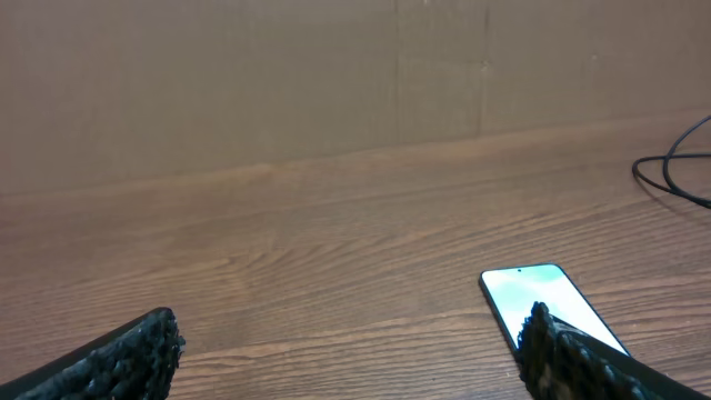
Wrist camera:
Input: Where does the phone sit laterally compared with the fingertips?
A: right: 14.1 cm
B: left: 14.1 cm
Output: A
